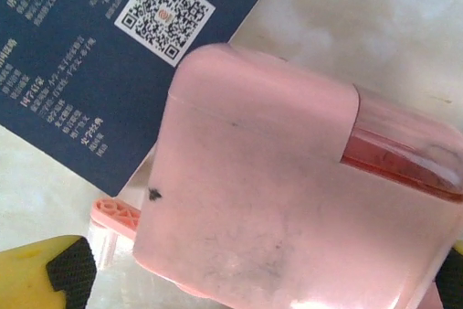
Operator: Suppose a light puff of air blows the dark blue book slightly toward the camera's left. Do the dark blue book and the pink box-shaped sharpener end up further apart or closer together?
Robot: Further apart
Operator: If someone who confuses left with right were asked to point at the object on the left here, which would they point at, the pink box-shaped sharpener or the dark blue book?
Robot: The pink box-shaped sharpener
